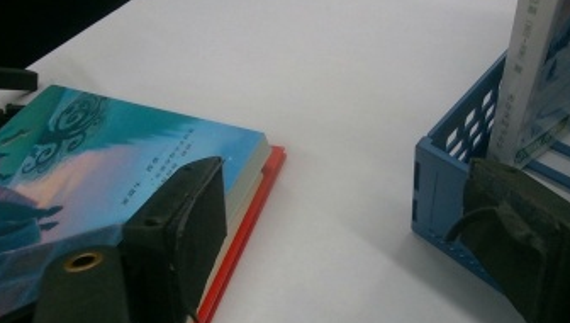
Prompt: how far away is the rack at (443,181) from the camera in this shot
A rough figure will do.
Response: 0.17 m

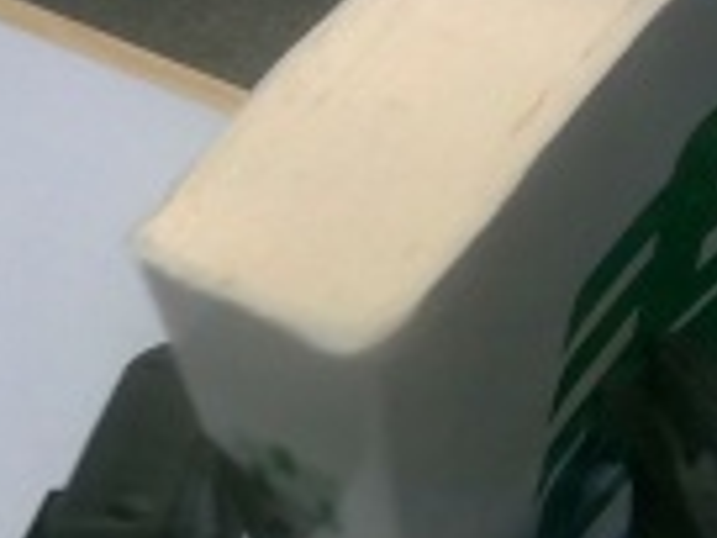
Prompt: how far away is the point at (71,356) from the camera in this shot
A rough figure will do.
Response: 0.37 m

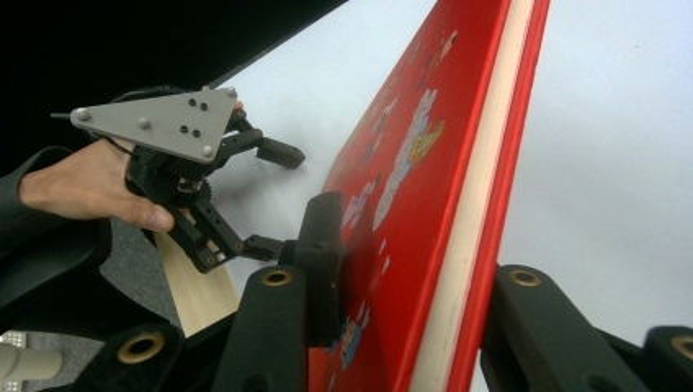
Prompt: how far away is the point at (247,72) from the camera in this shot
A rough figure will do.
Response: 0.43 m

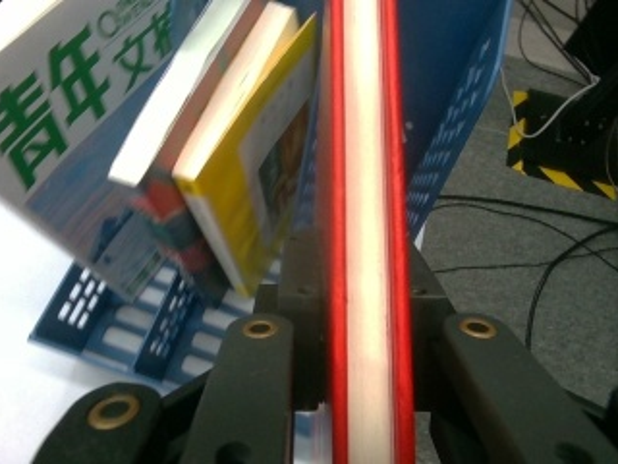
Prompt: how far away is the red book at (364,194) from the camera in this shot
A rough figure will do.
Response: 0.07 m

